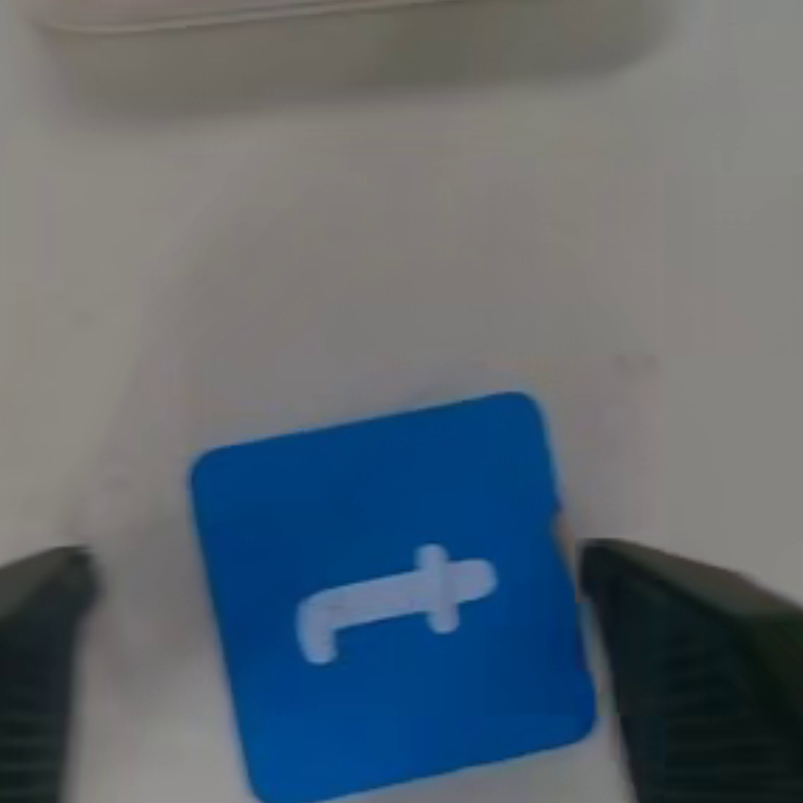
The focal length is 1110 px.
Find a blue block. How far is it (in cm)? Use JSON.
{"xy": [381, 559], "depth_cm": 10.0}
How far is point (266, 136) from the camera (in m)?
0.111
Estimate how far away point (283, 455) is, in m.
0.100
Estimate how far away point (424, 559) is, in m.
0.100
